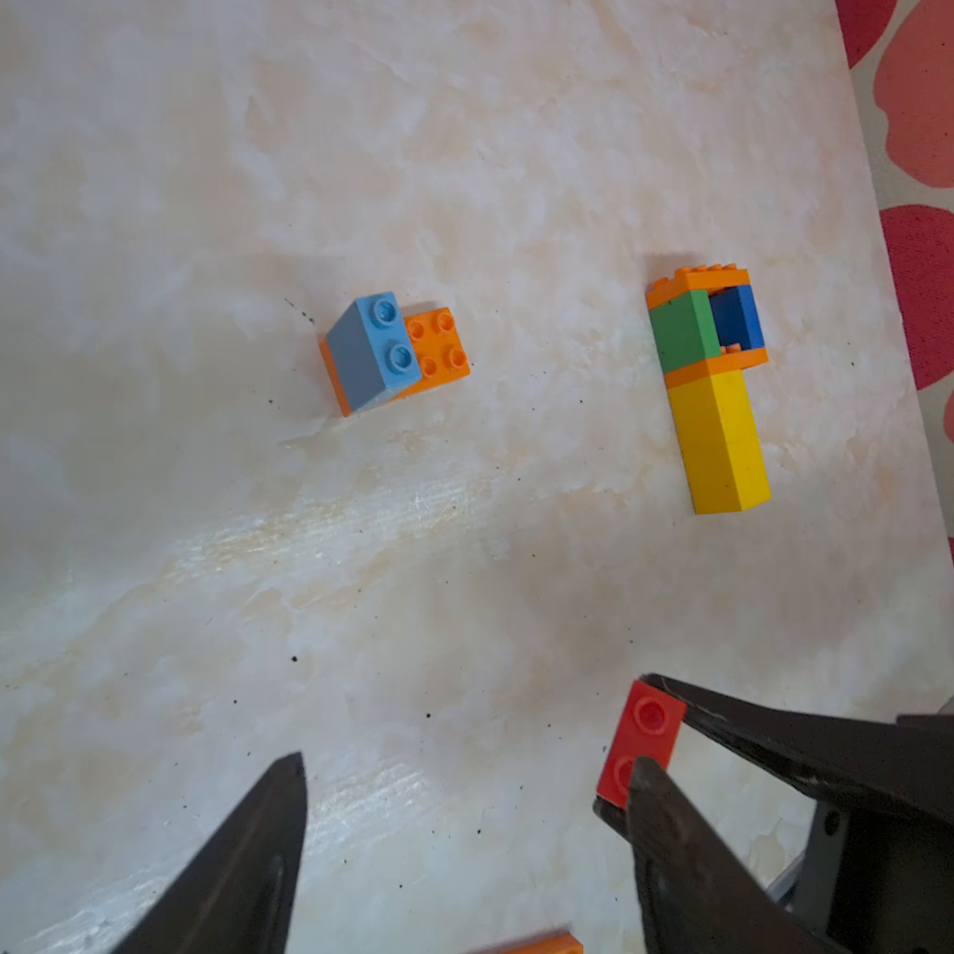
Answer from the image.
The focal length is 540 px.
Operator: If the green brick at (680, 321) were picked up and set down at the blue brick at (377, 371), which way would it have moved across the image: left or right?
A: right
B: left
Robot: B
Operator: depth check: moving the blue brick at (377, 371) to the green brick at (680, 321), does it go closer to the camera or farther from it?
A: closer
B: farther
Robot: B
